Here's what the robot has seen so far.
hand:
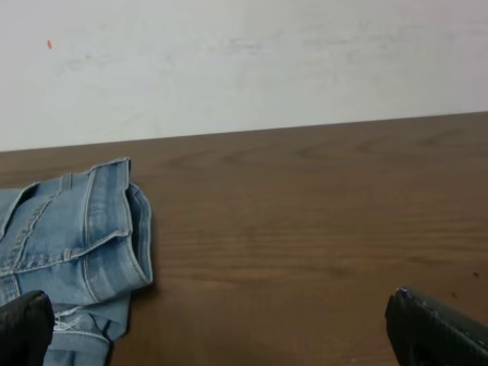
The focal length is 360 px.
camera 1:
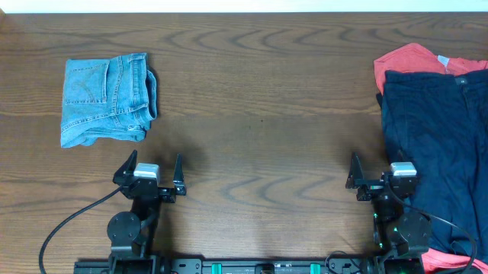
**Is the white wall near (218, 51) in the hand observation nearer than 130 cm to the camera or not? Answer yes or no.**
Yes

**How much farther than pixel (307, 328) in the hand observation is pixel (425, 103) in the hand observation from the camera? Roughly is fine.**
Approx. 34 cm

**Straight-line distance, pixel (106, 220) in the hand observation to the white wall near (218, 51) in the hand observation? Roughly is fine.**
Approx. 35 cm

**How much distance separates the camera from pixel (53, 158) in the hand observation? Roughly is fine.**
Approx. 54 cm

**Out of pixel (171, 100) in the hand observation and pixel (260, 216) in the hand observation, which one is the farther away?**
Pixel (171, 100) in the hand observation

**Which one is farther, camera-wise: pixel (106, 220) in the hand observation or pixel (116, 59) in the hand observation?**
Pixel (116, 59) in the hand observation

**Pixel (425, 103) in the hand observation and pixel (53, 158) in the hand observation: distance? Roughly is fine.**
Approx. 63 cm

